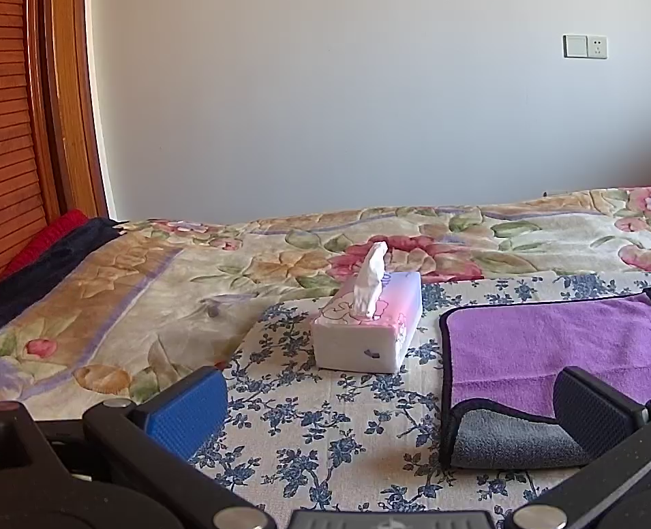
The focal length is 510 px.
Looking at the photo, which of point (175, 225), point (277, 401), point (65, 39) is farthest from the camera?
point (65, 39)

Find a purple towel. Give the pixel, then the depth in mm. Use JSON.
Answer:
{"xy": [572, 347], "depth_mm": 474}

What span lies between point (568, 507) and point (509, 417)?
0.325 metres

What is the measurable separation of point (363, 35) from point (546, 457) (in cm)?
160.0

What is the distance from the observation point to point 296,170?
1.823 metres

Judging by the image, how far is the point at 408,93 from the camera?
167.0 cm

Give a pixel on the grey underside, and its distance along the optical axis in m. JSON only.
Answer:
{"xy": [504, 439], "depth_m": 0.331}

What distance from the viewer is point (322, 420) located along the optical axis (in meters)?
0.430

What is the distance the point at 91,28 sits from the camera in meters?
1.712

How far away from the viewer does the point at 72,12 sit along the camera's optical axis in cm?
160.2

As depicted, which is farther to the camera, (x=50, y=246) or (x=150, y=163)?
(x=150, y=163)

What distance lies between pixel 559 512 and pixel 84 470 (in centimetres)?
8.9

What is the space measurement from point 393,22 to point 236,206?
884 millimetres

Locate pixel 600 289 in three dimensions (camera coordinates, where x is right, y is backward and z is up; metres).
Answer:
(0.363, -0.606, -0.035)

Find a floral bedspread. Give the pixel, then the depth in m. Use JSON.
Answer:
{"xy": [47, 319], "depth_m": 0.656}

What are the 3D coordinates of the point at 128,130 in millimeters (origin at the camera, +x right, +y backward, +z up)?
(-791, -1857, 517)

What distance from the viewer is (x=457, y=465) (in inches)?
13.14

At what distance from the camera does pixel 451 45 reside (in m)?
1.590

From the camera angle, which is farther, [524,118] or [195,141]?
[195,141]

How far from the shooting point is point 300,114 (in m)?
1.749
